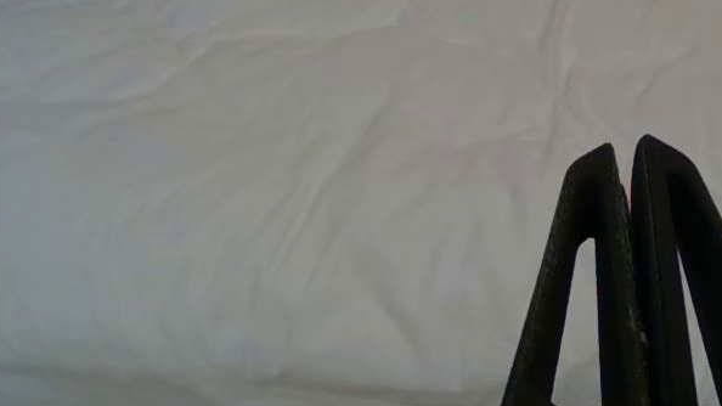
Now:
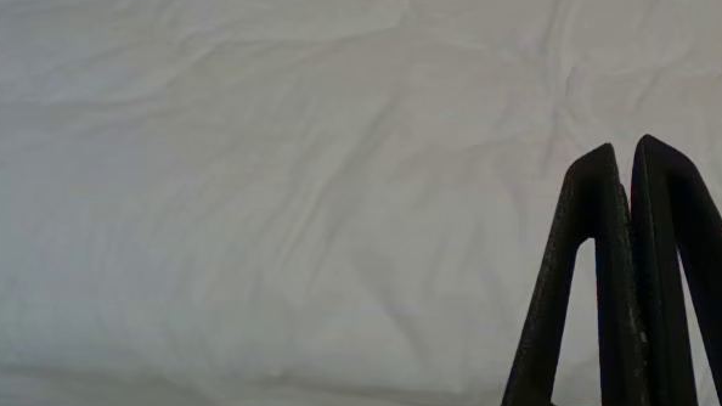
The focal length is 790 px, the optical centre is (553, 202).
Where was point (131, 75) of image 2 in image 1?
[129, 74]
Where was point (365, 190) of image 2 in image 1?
[363, 189]
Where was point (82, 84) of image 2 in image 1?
[79, 83]
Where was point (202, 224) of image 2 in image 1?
[200, 223]
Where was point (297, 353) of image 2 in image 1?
[295, 352]
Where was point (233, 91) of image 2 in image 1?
[232, 90]
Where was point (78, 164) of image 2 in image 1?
[76, 163]
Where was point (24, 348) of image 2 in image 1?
[22, 348]
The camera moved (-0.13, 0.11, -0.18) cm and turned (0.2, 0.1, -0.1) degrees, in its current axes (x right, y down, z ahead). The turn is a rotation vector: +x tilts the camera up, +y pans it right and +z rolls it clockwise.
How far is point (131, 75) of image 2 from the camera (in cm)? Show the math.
Same point in image 1: (129, 74)
Lens distortion: small
With the camera's turn undone = (129, 74) rotated by (-0.2, -0.1, 0.1) degrees = (128, 76)
Parallax in x = 128 - 131 = -3 px, too small to triangulate
Depth ≈ 59.2 cm
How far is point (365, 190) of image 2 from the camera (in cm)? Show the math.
Same point in image 1: (363, 189)
Lens distortion: small
With the camera's turn undone = (363, 189) rotated by (-0.2, -0.1, 0.1) degrees = (362, 191)
Parallax in x = 362 - 365 = -3 px, too small to triangulate
Depth ≈ 50.9 cm
